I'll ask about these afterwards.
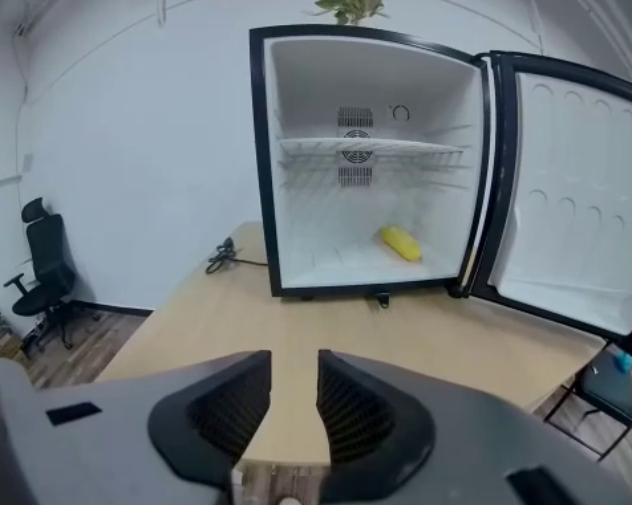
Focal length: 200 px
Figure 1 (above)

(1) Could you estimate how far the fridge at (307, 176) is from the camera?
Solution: Approx. 47.9cm.
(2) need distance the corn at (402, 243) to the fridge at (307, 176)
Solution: Approx. 27.8cm.
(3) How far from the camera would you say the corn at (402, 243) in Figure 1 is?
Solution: Approx. 45.2cm.
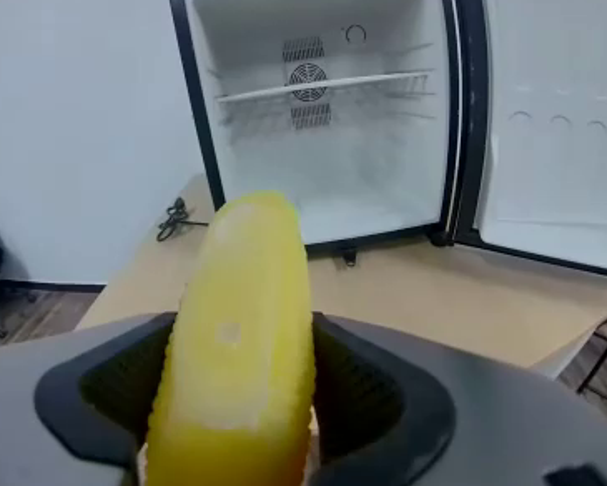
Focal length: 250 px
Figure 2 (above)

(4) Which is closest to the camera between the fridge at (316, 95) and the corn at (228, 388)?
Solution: The corn.
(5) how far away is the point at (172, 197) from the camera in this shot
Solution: Approx. 109.8cm.
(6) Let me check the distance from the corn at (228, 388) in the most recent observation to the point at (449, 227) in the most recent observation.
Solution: Approx. 47.4cm.
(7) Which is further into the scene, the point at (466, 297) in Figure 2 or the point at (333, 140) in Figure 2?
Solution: The point at (333, 140) in Figure 2.
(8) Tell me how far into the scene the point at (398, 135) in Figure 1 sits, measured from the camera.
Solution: Approx. 45.8cm.
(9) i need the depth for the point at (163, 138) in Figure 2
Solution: Approx. 93.8cm.
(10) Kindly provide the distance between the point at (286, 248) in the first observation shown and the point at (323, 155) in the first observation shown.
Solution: Approx. 26.5cm.
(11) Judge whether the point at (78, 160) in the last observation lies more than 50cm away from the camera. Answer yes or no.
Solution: Yes.
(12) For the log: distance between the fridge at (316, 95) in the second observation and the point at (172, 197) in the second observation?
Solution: Approx. 91.8cm.
